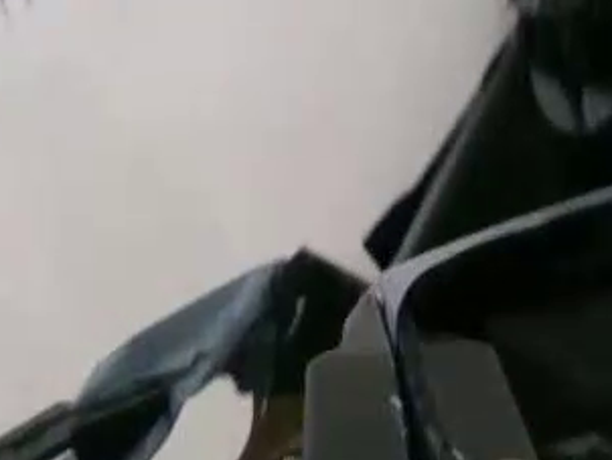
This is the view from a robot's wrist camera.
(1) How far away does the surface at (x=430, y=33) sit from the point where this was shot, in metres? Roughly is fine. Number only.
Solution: 0.46
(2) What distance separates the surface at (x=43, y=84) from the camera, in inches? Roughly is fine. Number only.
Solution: 24
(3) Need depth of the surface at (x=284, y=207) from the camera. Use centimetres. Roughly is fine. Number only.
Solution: 55
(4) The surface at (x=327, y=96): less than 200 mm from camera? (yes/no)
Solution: no
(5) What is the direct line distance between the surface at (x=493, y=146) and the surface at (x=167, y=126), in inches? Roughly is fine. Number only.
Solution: 11
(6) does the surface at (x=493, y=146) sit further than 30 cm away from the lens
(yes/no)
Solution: yes
